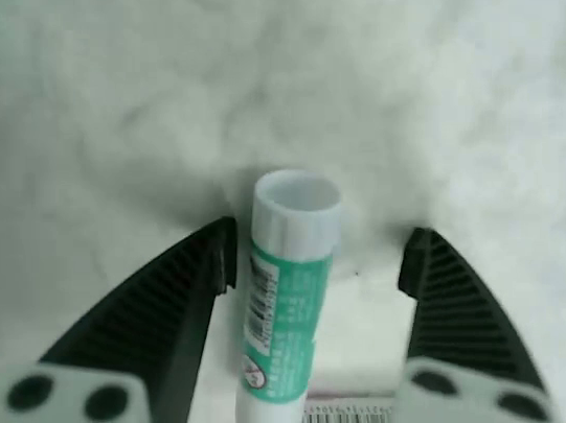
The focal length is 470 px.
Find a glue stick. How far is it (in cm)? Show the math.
Position in the image: (295, 203)
Endpoints: (249, 294), (322, 301)
Span in the image = √((322 − 249)² + (301 − 294)²) = 73 px
Real span ≈ 1.9 cm
Depth = focal length × real span / span in the image = 470 × 1.9 / 73 = 12.2 cm
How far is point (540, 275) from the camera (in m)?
0.14
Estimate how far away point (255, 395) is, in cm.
13.9
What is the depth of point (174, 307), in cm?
9.7
